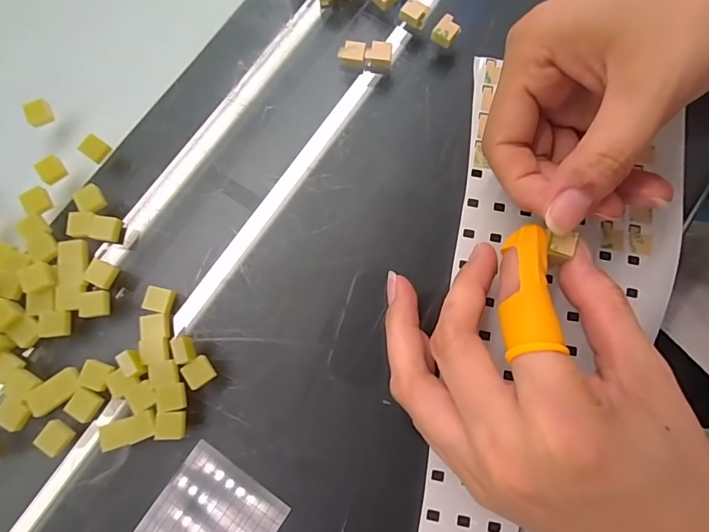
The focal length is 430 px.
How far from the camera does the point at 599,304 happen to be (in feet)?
0.50

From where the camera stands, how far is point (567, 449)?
0.12 m

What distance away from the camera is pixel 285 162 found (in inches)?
39.00

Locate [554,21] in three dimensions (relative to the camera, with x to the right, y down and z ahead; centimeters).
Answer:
(6.8, -8.3, 14.6)

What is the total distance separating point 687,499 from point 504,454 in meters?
0.05

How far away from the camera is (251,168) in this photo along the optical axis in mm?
964

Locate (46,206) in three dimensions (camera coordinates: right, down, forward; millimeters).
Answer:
(-140, -27, 195)

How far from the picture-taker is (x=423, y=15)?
210 mm

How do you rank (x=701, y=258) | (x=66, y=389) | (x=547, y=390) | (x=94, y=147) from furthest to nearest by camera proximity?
(x=701, y=258)
(x=94, y=147)
(x=66, y=389)
(x=547, y=390)

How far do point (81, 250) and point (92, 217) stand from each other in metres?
0.01

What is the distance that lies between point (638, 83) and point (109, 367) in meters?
0.22

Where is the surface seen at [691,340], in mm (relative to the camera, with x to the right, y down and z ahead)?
(239, 53, 305)

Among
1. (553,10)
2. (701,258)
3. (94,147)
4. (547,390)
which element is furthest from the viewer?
(701,258)

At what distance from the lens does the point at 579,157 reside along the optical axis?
14.6 centimetres

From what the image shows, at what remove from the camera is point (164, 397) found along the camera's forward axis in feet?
0.57

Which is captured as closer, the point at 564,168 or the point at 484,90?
the point at 564,168

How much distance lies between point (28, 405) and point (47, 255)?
6.3 cm

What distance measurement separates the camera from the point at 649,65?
13.5 cm

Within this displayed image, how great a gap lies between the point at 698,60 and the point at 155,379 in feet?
0.73

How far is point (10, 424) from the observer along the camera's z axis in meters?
0.17

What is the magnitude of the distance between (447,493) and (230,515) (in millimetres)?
2377

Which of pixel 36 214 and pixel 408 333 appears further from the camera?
pixel 36 214

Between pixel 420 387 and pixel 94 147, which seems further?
pixel 94 147
